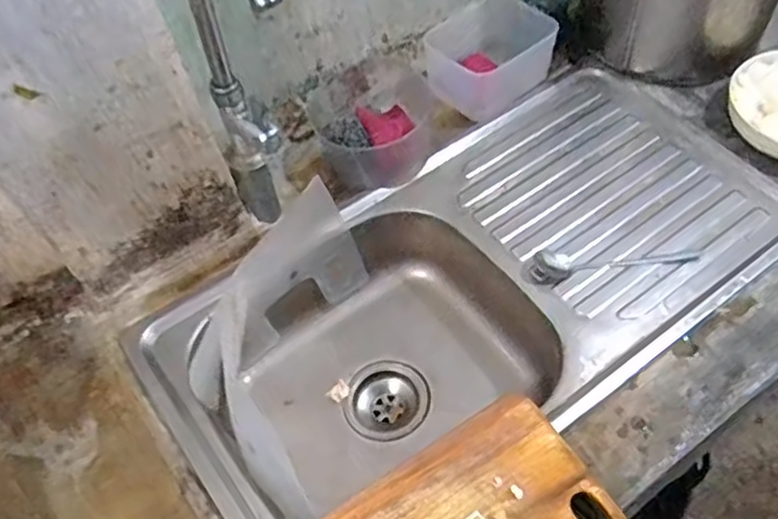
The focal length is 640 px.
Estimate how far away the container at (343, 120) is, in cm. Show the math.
Edges: (371, 57), (371, 189)
Actual span ≈ 16.7 cm
Span in pixels = 189 − 57 = 132 px
Depth = focal length × actual span ÷ span in pixels = 640 × 16.7 ÷ 132 = 81.0 cm
